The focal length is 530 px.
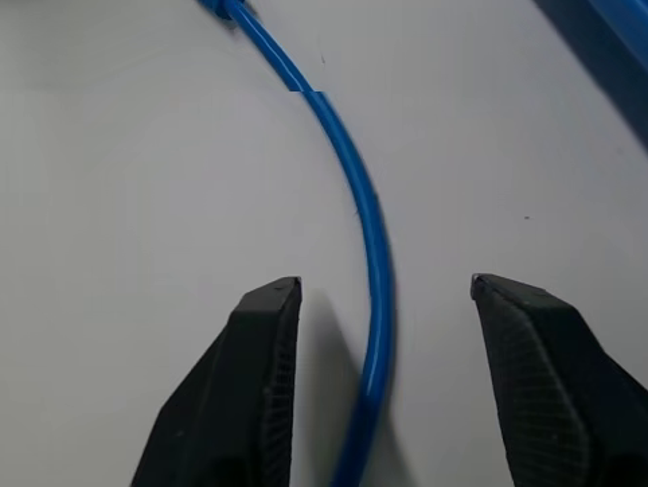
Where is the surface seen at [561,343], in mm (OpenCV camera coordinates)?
(31, 13, 69)

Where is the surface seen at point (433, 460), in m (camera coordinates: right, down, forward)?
(0.021, 0.042, 0.102)

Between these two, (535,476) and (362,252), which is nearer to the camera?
(535,476)

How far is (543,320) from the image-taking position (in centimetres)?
7.2

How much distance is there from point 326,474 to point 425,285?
0.04 m

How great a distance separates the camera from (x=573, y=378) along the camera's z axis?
0.06 meters

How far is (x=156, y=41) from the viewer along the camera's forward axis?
0.17 metres

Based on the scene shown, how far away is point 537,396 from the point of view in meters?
0.07

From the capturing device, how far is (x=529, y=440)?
0.07 meters

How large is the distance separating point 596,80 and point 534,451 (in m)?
0.11

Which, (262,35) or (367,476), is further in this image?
(262,35)

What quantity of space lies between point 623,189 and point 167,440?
11.6 centimetres

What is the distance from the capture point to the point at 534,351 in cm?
7.0

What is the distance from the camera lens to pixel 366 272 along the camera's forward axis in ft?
0.41

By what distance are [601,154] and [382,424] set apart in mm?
85

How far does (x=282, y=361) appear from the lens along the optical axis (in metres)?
0.08

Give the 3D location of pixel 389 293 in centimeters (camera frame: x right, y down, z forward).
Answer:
(1.4, 1.1, 11.7)

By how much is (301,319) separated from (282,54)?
0.257 ft

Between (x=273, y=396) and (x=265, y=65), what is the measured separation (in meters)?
0.12

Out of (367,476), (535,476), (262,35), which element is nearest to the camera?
(535,476)

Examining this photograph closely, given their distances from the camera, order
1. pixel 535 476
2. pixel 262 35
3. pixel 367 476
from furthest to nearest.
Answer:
pixel 262 35 > pixel 367 476 > pixel 535 476

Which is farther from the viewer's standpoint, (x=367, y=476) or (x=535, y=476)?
(x=367, y=476)

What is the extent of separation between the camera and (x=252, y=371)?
68 millimetres
